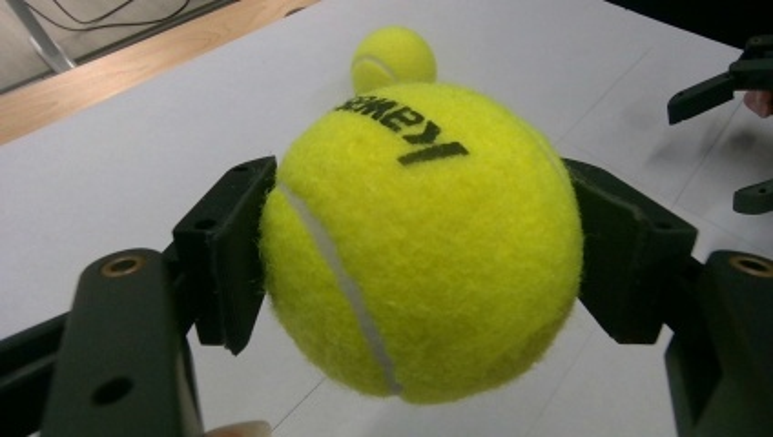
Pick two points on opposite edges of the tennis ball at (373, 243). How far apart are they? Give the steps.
Real size ≈ 6.7 cm
Endpoints: (259, 243), (580, 243)
Size in pixels = 580 - 259 = 321 px
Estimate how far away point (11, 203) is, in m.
0.267
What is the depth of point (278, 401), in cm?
20.0
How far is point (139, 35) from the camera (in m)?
1.612
